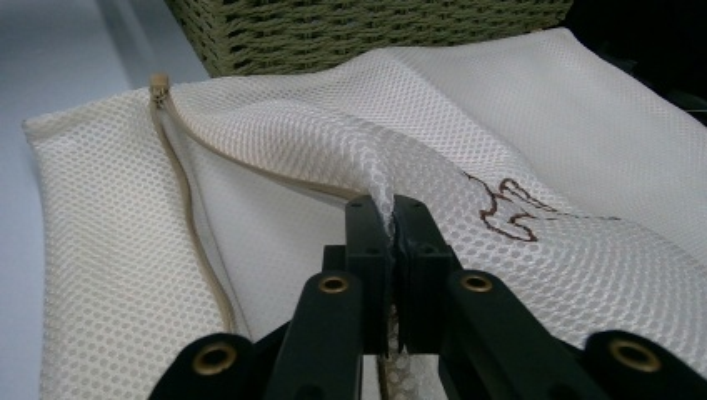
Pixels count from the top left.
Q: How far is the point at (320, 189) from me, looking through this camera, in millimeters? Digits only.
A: 163
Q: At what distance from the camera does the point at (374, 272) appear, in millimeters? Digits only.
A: 79
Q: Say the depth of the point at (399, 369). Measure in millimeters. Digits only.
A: 91
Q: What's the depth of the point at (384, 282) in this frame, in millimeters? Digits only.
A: 79
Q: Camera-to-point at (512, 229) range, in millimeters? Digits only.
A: 170
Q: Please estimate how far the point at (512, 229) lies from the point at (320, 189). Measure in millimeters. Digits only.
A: 92
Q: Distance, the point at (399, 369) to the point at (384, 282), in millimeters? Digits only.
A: 27
